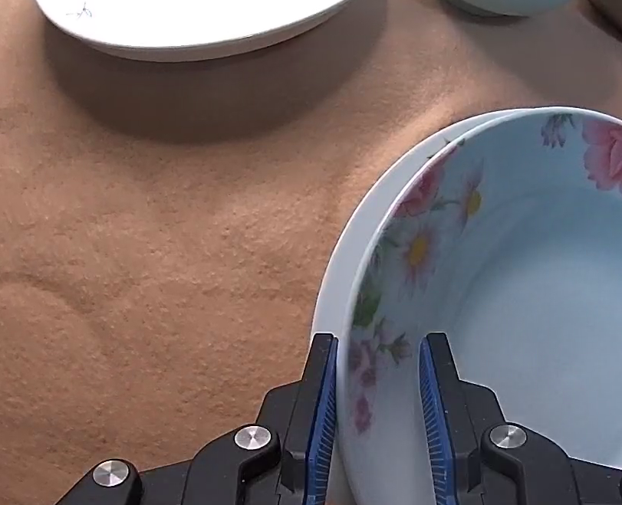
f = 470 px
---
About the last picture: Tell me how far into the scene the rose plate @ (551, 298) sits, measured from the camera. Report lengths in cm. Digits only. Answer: 16.0
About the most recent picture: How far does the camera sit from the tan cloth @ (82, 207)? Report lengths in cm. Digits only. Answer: 16.6
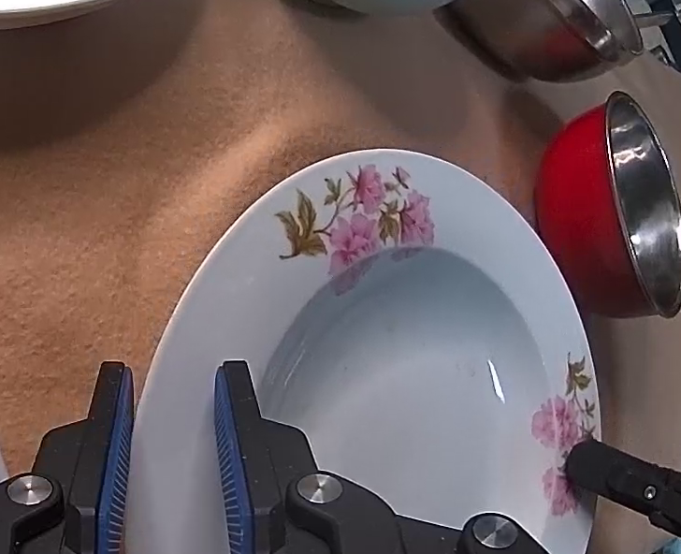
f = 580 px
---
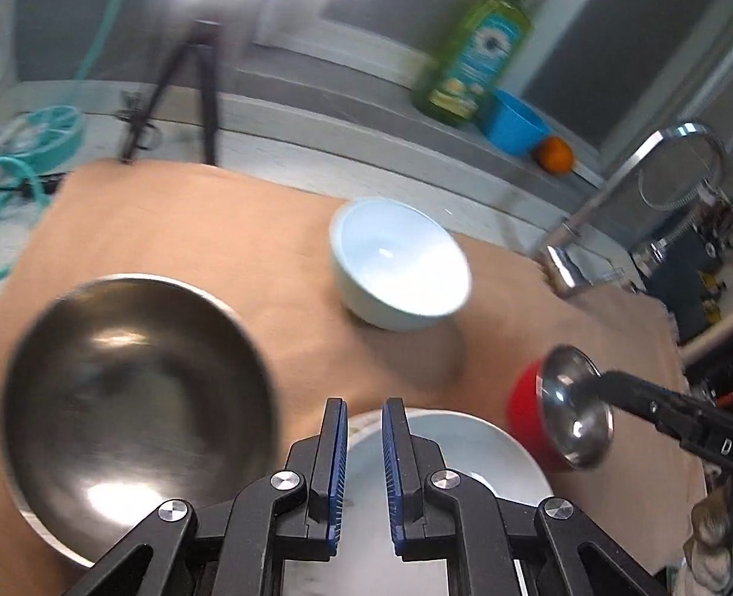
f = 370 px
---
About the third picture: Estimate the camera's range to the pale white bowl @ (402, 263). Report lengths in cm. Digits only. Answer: 30.2
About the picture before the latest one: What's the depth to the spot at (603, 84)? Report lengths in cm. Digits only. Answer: 40.8
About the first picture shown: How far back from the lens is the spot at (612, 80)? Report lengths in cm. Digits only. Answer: 21.0
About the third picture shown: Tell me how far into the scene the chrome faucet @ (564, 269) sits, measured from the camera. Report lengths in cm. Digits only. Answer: 41.7
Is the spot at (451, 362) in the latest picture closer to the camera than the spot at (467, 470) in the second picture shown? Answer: No.
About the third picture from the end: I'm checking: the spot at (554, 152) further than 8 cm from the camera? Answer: Yes.
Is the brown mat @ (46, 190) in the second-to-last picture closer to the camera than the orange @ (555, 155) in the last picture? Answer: Yes.
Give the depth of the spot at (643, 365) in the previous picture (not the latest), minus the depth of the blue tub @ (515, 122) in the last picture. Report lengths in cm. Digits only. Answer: -12.1
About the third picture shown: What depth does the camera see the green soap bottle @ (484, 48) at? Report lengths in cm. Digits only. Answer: 36.7
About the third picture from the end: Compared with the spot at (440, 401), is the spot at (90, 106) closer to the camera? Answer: No.
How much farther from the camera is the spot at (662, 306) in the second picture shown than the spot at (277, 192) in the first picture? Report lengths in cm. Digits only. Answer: 8.5
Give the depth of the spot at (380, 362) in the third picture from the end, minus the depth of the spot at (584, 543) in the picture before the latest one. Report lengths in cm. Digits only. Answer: -8.6
